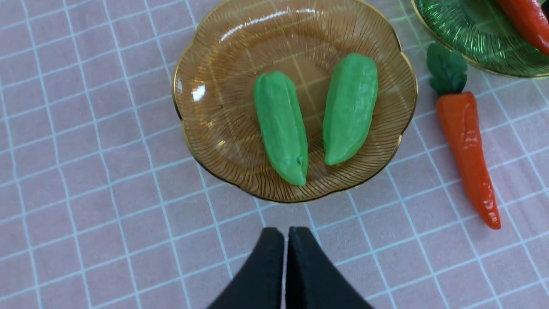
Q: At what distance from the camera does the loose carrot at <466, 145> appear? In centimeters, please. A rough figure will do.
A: approximately 38 centimeters
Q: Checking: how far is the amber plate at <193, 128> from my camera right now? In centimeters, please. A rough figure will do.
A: approximately 40 centimeters
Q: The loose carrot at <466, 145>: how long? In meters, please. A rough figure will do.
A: approximately 0.18 meters
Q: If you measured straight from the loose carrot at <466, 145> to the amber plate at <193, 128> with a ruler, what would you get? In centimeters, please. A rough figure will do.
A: approximately 27 centimeters
